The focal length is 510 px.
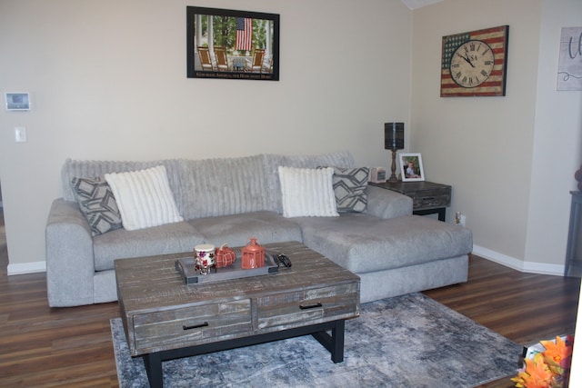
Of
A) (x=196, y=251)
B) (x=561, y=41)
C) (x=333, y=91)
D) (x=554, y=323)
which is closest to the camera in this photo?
(x=196, y=251)

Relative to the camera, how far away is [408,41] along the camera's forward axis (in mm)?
5129

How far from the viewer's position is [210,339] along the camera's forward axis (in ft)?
7.66

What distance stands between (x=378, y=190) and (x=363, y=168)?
9.2 inches

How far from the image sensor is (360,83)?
16.3 feet

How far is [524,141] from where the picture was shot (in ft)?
13.2

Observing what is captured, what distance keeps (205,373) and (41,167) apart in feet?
7.73

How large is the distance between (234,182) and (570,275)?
274cm

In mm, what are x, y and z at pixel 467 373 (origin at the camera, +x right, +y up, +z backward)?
(885, -896, -2543)

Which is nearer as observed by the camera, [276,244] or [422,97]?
[276,244]

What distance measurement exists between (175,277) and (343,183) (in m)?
2.01

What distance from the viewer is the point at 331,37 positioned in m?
4.77

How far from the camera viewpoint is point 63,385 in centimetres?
239

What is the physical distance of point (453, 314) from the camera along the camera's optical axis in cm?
323

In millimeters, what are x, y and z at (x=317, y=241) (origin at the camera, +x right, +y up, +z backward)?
(189, -333, -3578)

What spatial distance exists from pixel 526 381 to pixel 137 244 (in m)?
2.64

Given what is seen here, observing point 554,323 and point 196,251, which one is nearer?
point 196,251

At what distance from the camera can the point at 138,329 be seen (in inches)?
86.4

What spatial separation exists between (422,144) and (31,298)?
3724 millimetres

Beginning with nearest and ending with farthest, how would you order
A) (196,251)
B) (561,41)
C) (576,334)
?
(576,334)
(196,251)
(561,41)

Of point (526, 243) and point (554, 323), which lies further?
point (526, 243)

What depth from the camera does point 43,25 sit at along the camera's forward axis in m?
3.81

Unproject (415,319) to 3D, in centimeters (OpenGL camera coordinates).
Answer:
(77, -78, -317)
